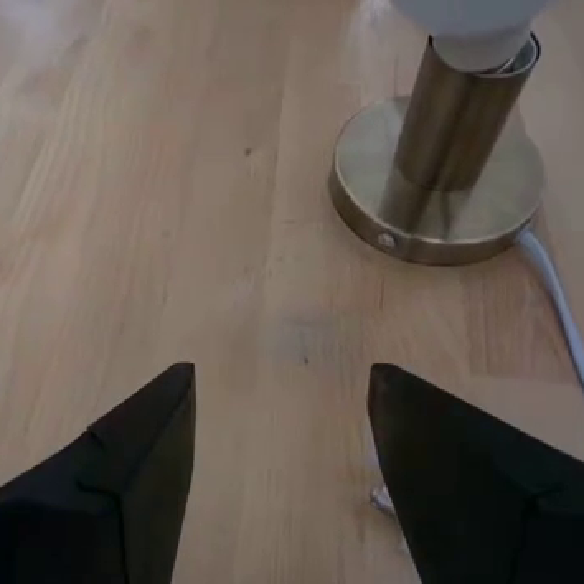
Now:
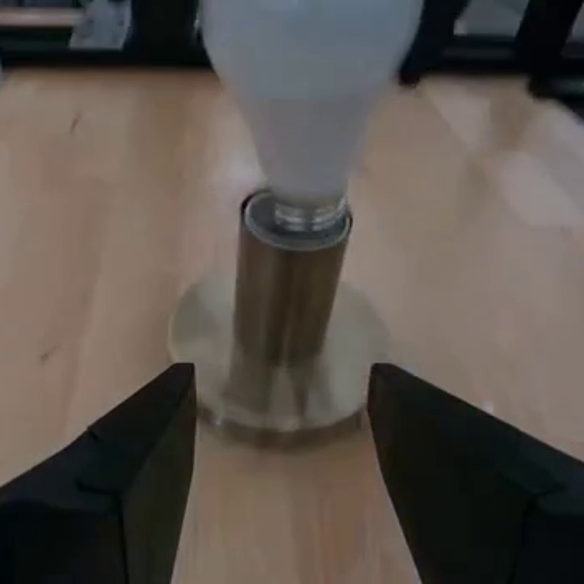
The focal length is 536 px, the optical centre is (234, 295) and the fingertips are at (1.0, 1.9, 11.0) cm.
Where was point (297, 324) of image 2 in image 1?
[459, 157]
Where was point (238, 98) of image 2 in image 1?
out of view
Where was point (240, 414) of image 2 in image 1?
[392, 232]
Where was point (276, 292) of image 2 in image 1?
[445, 125]
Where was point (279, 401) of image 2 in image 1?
[428, 223]
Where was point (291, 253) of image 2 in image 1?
[472, 81]
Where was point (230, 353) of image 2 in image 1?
[388, 176]
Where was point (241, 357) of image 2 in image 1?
[399, 180]
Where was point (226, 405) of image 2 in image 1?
[385, 220]
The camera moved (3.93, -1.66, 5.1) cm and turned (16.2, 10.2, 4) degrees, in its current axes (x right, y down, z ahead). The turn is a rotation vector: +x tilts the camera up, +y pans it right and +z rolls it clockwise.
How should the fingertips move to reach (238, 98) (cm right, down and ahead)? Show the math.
Same point in image 1: out of view, so can't triangulate
Estimated depth ≈ 15.2 cm
Right of the camera = (x − centre x) × depth ÷ focal length = (238 − 234) × 15.2 ÷ 536 = 0.1 cm
Down from the camera = (y − centre y) × depth ÷ focal length = (98 − 295) × 15.2 ÷ 536 = -5.6 cm
From the fingertips = (right, down, depth) − fingertips = (0.1, -5.6, 15.2) − (1.0, 1.9, 11.0) = (-0.9, -7.5, 4.2) cm
Between the fingers? no
